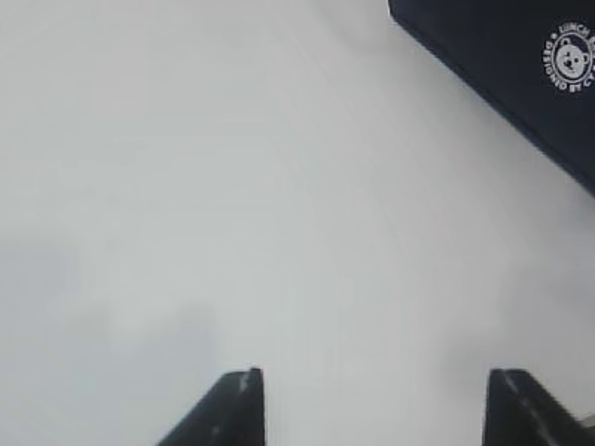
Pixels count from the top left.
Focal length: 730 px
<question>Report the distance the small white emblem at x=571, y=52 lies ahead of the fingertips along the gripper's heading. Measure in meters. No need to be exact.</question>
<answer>0.24</answer>
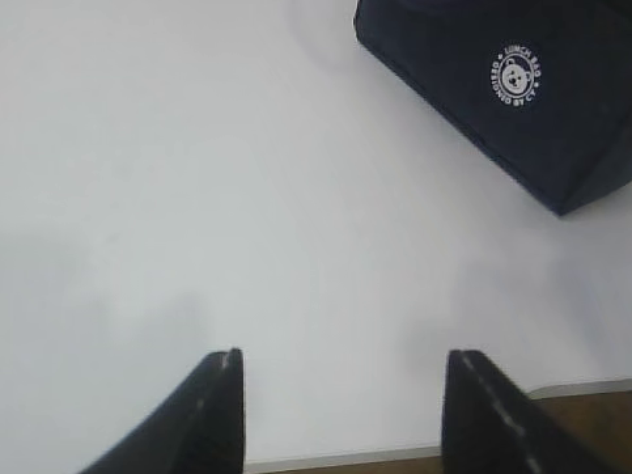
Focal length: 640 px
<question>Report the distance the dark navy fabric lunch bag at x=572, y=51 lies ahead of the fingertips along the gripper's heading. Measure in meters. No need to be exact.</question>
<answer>0.21</answer>
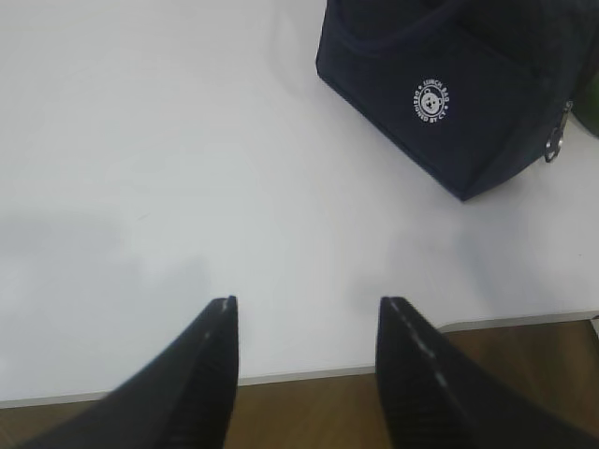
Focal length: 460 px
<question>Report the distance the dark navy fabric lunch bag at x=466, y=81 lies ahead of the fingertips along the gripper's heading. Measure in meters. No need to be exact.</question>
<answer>0.22</answer>
